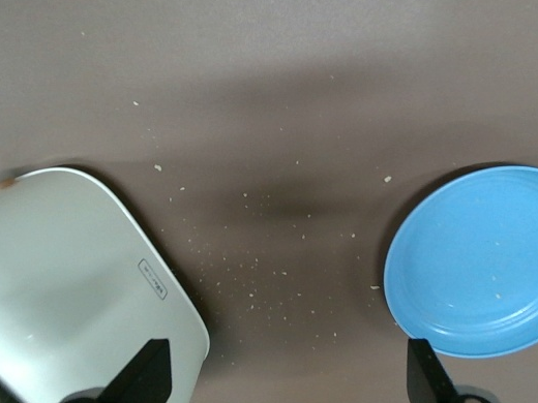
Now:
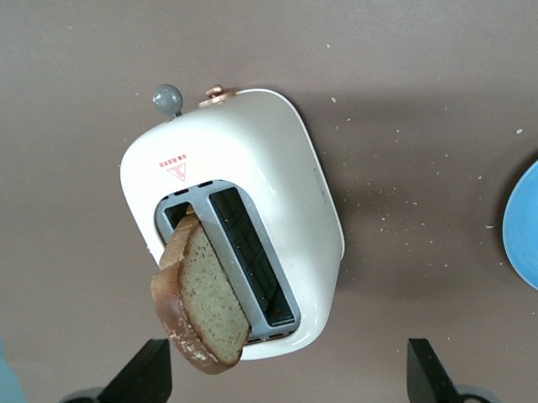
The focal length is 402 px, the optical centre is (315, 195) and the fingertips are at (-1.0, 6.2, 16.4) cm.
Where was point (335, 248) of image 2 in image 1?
[194, 346]
